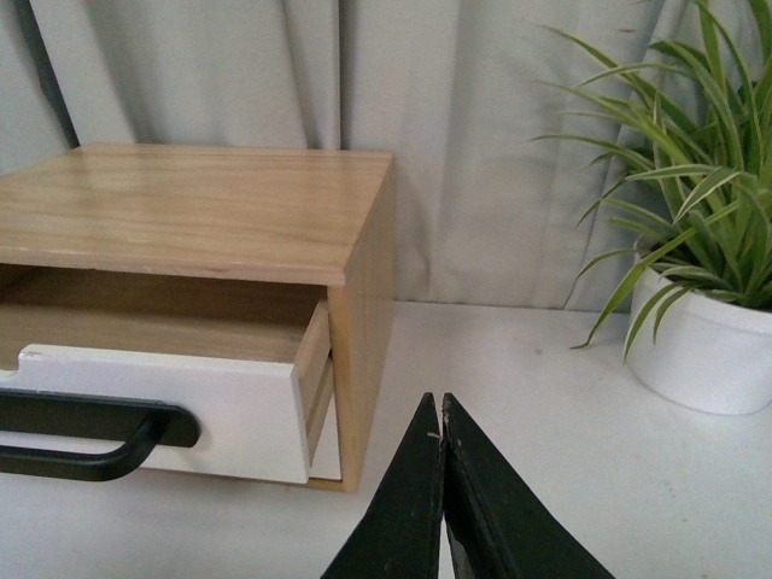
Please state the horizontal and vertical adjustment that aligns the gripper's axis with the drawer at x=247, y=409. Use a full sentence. In the wrist camera view, aligning the jaws with the drawer at x=247, y=409 takes a move of 0.076 meters left and 0.095 meters down.
